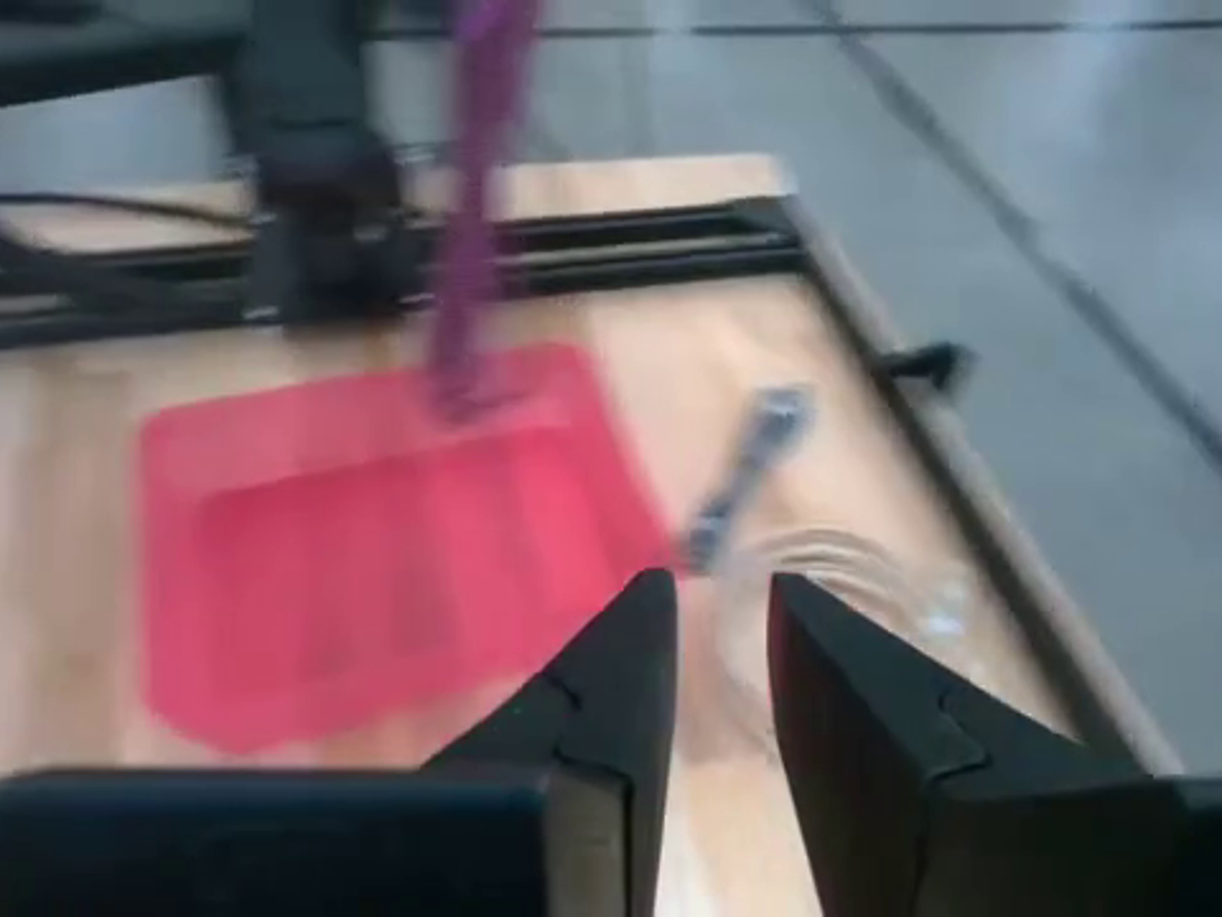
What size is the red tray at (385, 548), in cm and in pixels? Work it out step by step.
Real span ≈ 26.1 cm
Edge pixels: (145, 592), (642, 496)
Span in the image = √((642 - 145)² + (592 - 496)²) = 506 px
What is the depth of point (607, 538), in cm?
51.0
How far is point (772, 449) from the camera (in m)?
0.57
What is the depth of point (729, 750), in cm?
43.7
